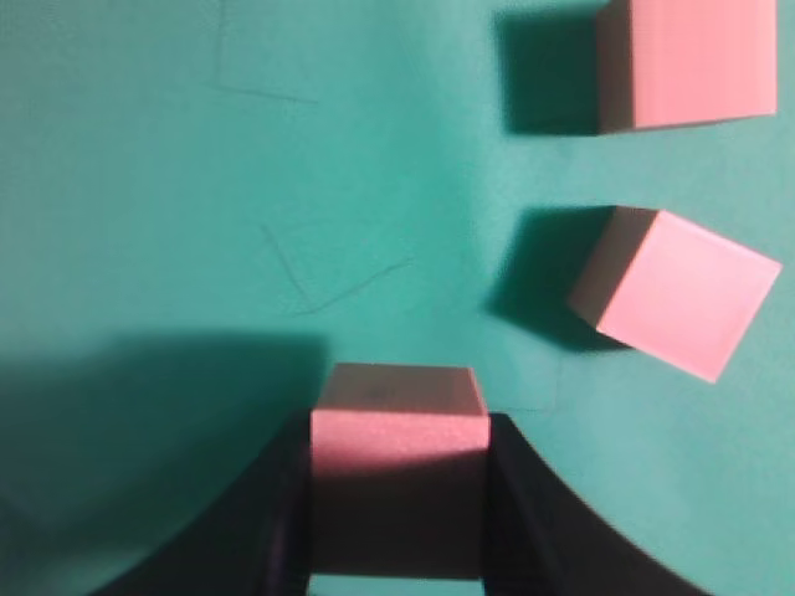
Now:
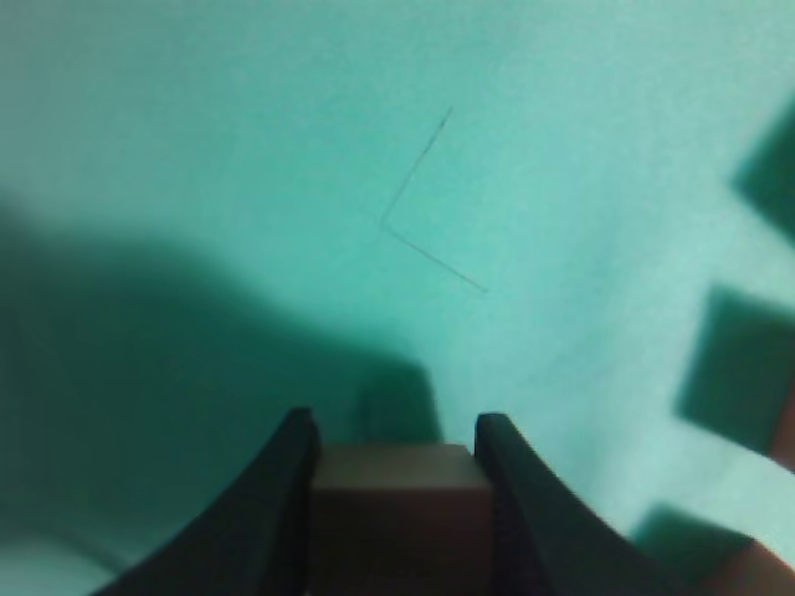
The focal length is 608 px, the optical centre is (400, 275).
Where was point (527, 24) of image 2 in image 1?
out of view
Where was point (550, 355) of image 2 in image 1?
[390, 131]
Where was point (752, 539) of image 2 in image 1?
[614, 207]
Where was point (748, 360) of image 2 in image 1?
[548, 63]
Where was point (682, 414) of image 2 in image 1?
[513, 131]
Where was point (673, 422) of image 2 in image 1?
[509, 141]
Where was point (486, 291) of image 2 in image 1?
[318, 102]
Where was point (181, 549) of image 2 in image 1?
on the gripper
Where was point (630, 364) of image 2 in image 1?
[455, 110]
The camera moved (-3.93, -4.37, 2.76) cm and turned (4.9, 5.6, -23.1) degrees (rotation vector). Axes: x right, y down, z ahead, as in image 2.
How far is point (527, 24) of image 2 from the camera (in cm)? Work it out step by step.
In image 1: out of view, so can't triangulate
Estimated depth ≈ 13.2 cm
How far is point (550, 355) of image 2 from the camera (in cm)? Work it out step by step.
In image 1: (390, 131)
Lens distortion: small
Corrected for the turn = (390, 131) rotated by (-4.9, -5.6, 23.1) degrees = (379, 179)
Disparity in y = 179 - 355 = -176 px
Pixels from centre = 179 - 275 = -96 px
Depth = (focal length * move down - pixels from centre * move ahead) / disparity = (608 * (-4.37) - (-96) * 2.76) / (-176) = (-2656.96 - (-264.96)) / (-176) = -2392 / (-176) = 13.6 cm
